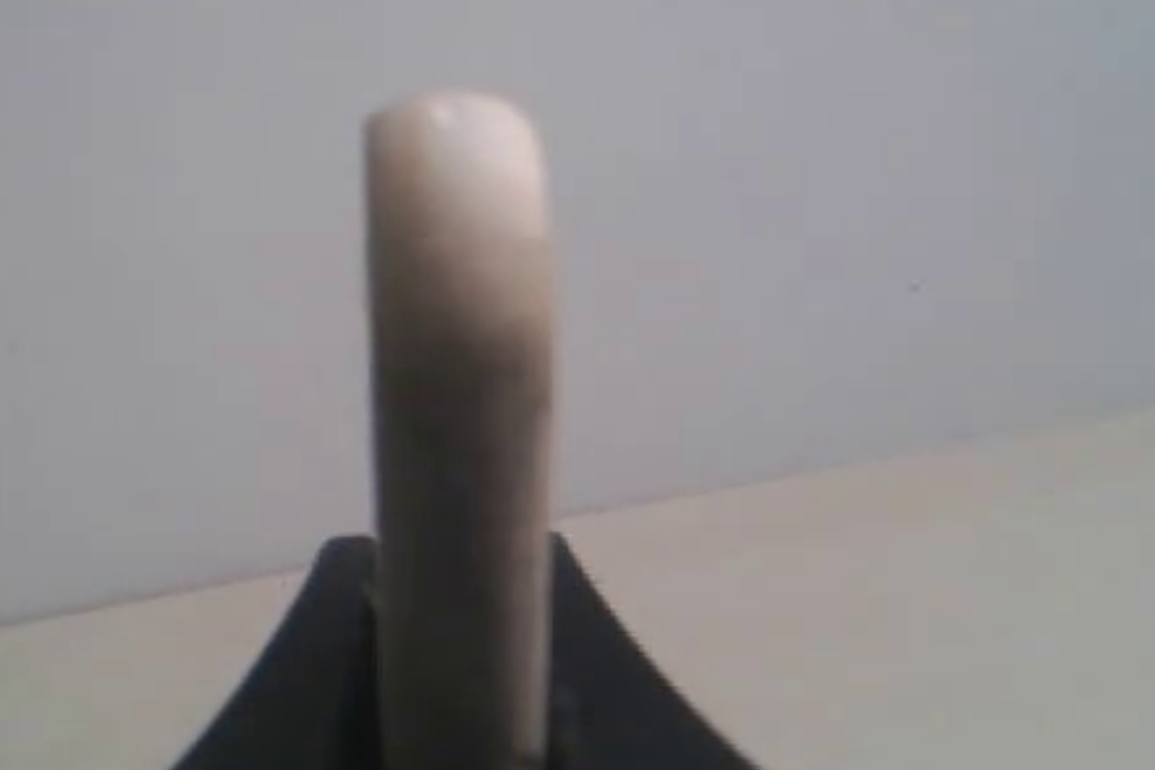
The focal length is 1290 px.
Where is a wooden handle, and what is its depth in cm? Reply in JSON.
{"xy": [459, 205], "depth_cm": 7.4}
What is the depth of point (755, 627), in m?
0.488
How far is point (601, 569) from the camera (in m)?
0.533
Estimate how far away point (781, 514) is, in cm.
55.3
